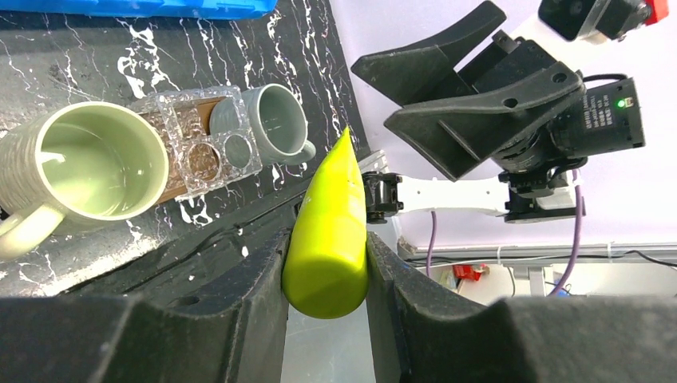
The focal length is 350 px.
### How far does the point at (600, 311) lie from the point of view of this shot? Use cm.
3.3 cm

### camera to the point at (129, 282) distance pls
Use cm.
36.6 cm

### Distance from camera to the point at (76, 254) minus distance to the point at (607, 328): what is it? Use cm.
29.5 cm

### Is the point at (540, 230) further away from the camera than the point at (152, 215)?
yes

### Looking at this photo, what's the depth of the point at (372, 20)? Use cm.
80.0 cm

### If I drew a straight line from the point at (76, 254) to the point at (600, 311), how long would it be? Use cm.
40.3 cm

